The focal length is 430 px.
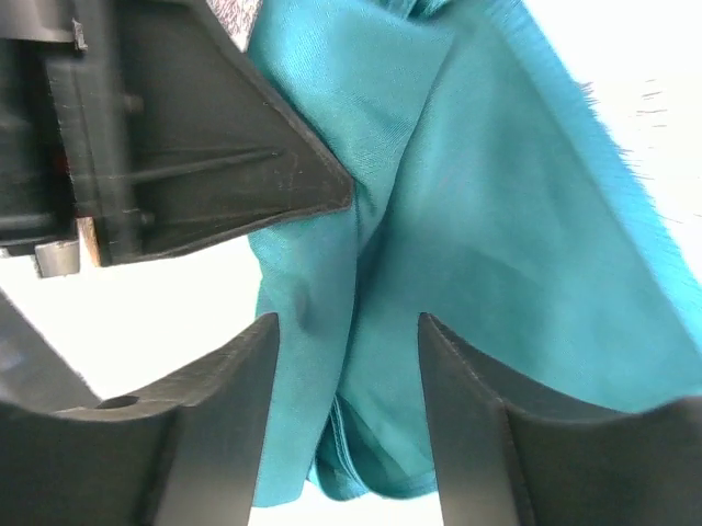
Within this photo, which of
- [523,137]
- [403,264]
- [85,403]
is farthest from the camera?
[85,403]

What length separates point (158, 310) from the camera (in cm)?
24.4

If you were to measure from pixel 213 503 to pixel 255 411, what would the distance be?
33 mm

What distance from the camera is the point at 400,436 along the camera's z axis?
20.0 centimetres

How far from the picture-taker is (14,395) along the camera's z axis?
35.7cm

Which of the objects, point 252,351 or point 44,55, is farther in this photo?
point 252,351

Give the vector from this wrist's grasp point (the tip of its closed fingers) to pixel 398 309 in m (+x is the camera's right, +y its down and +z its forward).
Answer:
(0.021, -0.002, 0.029)

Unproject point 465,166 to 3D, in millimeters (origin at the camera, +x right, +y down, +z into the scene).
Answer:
(40, -35, 149)

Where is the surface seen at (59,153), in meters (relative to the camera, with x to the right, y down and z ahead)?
(-0.063, -0.025, 0.092)

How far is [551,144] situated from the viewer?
0.137 meters

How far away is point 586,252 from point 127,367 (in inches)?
10.53

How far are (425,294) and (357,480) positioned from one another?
0.346ft

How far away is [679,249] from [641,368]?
43mm

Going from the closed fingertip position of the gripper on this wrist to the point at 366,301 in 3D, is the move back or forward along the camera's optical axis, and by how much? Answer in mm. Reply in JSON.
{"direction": "forward", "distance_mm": 34}

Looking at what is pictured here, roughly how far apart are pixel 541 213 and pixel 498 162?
0.022m

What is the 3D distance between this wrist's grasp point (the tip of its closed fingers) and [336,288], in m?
0.021

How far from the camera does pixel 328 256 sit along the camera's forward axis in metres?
0.159

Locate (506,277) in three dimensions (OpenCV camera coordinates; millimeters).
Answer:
(56, 4, 157)

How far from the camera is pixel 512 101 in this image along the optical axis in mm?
137

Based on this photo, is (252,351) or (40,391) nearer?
(252,351)

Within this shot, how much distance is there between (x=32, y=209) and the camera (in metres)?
0.087

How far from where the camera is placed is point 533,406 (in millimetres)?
73

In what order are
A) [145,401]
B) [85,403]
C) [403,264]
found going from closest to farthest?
[145,401], [403,264], [85,403]

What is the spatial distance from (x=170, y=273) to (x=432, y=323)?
15.7 cm

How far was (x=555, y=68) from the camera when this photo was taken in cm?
13.0

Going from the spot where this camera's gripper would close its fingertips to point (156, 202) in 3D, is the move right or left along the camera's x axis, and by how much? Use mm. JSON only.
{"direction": "left", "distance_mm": 52}

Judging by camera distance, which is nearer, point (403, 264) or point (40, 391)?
point (403, 264)
